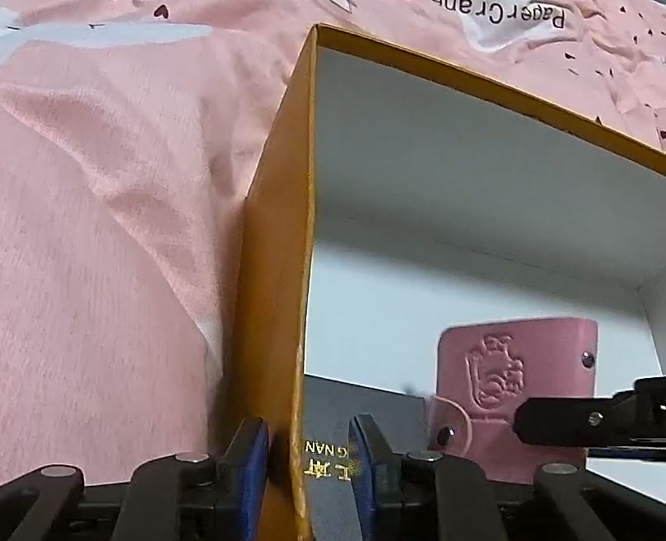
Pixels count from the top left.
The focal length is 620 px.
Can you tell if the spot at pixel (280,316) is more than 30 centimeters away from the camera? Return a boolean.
False
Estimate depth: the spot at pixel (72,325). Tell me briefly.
The spot at pixel (72,325) sits about 16.6 centimeters away.
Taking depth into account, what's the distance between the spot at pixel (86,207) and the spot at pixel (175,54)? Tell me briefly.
Close to 13.1 centimeters.
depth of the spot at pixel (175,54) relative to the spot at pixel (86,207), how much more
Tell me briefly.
Looks like 9.3 centimeters.
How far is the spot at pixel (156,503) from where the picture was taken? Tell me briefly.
Roughly 8.5 centimeters from the viewpoint.
